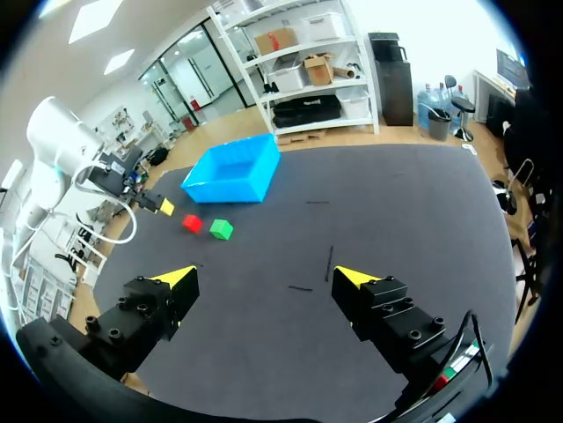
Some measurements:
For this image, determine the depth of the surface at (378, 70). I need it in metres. 1.14
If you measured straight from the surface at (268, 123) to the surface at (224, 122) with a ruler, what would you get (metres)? 1.93
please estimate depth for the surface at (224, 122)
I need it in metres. 3.40
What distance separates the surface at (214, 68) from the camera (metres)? 2.95
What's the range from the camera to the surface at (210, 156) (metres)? 0.54
